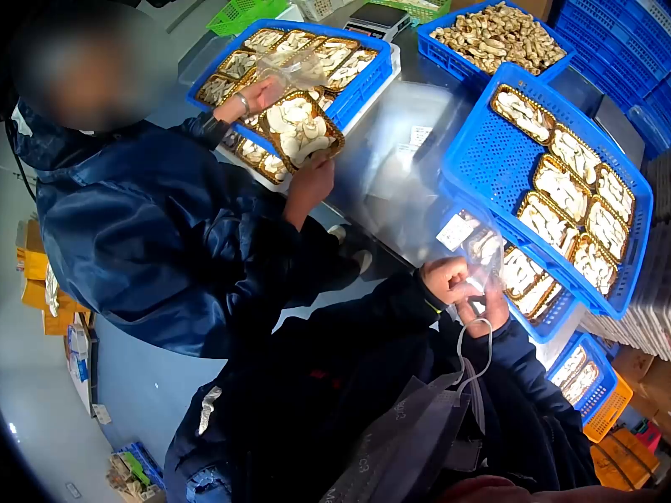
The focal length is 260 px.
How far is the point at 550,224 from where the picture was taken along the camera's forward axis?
1.438ft

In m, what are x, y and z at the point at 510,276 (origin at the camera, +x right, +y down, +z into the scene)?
(0.414, 0.064, 0.510)

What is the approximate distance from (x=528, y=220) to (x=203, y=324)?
64.0 centimetres

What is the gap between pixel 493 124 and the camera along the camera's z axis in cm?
49.8

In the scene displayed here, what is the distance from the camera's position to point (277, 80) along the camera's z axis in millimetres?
531

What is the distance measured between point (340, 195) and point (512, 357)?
620mm

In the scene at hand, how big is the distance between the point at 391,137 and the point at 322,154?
0.292 m

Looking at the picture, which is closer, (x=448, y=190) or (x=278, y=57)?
(x=448, y=190)

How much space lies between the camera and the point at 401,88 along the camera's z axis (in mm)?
673

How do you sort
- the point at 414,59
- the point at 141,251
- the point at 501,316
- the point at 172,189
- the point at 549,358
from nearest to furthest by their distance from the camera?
the point at 141,251, the point at 172,189, the point at 501,316, the point at 549,358, the point at 414,59

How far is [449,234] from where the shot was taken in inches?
15.87

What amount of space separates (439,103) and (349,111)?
0.283 metres

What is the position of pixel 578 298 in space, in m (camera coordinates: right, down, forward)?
(0.580, 0.121, 0.406)

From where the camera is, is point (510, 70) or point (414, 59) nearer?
point (510, 70)

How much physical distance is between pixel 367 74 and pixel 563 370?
1.153 metres

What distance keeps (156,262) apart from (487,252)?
63.9 centimetres

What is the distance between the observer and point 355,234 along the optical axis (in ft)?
4.971

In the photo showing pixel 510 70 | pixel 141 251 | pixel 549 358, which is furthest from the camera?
pixel 549 358

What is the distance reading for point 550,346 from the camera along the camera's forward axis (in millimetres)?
510

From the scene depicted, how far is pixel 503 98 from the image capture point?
47.2 centimetres

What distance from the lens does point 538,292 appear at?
0.492m

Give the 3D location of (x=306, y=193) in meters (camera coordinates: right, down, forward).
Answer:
(-0.045, -0.089, 0.389)

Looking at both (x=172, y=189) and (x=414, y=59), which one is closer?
(x=172, y=189)
